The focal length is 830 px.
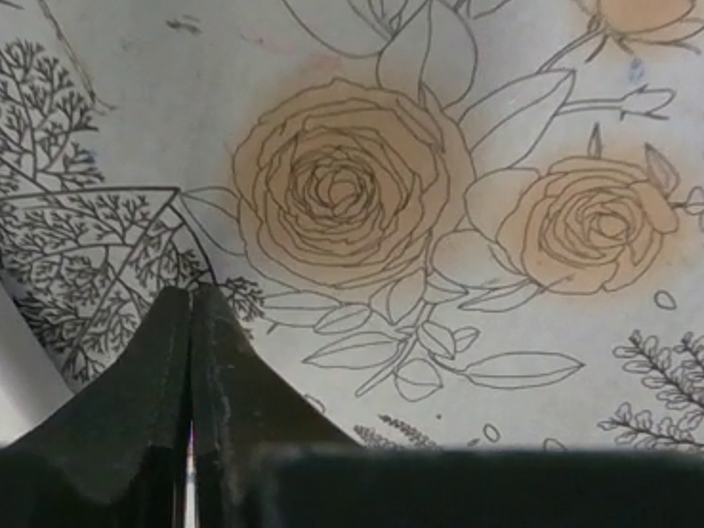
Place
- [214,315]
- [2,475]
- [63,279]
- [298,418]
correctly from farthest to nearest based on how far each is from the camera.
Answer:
[63,279] → [214,315] → [298,418] → [2,475]

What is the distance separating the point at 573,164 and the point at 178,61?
2.63 inches

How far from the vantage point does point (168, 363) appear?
103mm

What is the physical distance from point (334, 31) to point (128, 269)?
0.058 metres

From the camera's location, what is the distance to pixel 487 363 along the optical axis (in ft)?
0.532

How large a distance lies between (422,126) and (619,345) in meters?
0.056

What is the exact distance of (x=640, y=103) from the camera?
0.455ft

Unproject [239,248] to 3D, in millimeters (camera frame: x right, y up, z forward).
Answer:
(-21, 3, 148)

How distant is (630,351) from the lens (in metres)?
0.162

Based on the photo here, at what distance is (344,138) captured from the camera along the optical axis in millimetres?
139

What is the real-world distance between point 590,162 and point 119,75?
0.079 meters

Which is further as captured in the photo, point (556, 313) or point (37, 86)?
point (556, 313)

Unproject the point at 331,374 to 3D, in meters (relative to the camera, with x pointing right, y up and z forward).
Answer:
(-0.005, -0.021, 0.162)

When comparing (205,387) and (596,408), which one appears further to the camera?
(596,408)

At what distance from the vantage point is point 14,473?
0.032m

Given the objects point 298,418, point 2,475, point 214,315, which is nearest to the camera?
point 2,475

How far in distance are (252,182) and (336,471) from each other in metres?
0.111

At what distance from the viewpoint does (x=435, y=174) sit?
0.143 meters

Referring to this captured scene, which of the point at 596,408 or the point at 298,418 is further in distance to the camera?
the point at 596,408

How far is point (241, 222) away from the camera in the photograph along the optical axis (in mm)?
146

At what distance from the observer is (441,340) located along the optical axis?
159 millimetres

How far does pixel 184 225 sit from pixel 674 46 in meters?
0.084

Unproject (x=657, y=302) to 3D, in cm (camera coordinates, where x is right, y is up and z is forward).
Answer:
(5.2, -0.6, 15.7)
